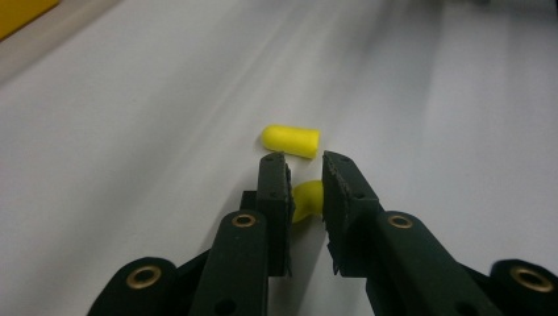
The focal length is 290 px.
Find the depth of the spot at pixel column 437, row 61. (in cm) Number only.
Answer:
16.7
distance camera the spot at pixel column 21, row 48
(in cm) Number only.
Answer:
14.5
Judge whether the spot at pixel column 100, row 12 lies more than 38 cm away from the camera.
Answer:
No.
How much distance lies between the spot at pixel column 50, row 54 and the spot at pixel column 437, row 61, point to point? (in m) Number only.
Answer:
0.211
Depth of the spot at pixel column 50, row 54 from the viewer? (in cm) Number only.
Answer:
14.5
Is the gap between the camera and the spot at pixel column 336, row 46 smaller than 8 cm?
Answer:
No.
